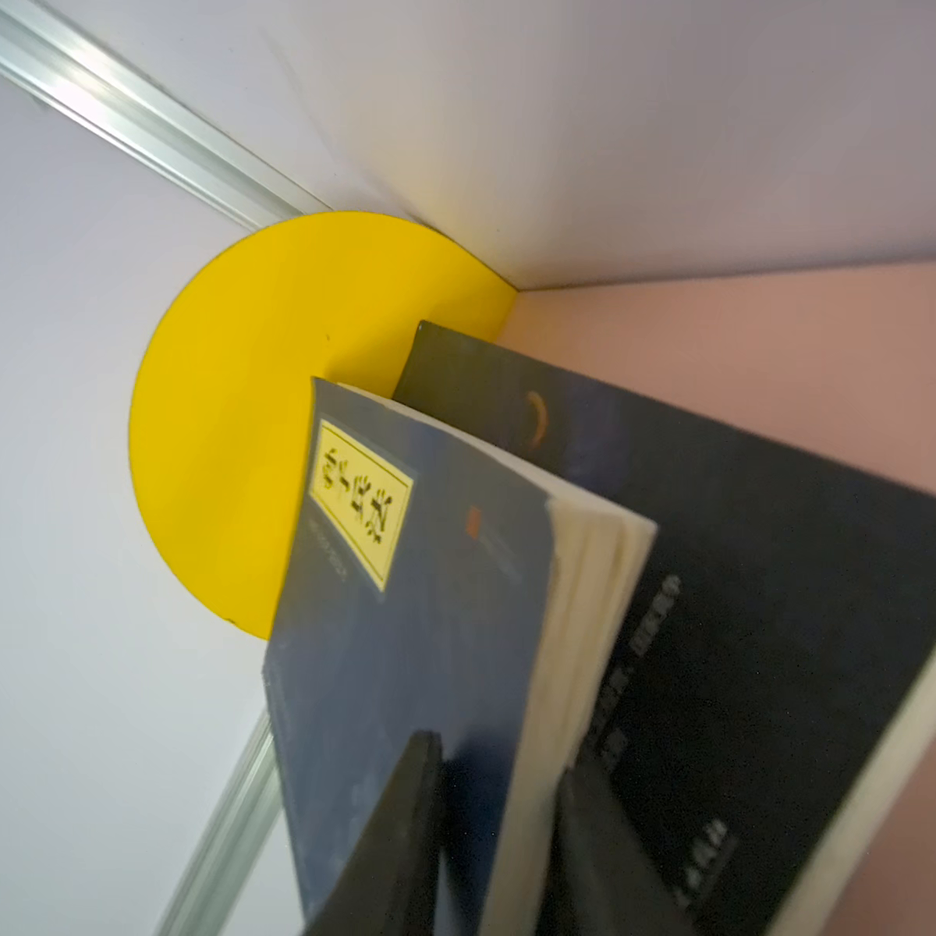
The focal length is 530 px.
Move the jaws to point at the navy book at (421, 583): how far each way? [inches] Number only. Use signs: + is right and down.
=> (-0.5, -0.6)
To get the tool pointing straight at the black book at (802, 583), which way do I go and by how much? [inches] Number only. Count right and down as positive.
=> (2.0, -1.2)
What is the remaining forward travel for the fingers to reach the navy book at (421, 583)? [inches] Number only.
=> 1.0
